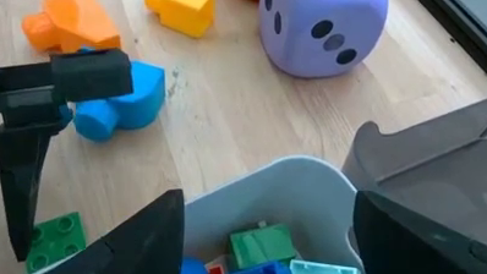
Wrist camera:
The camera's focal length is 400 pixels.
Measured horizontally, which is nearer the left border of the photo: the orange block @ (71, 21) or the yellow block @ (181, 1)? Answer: the orange block
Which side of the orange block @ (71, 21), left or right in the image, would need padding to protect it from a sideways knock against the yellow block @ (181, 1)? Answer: right
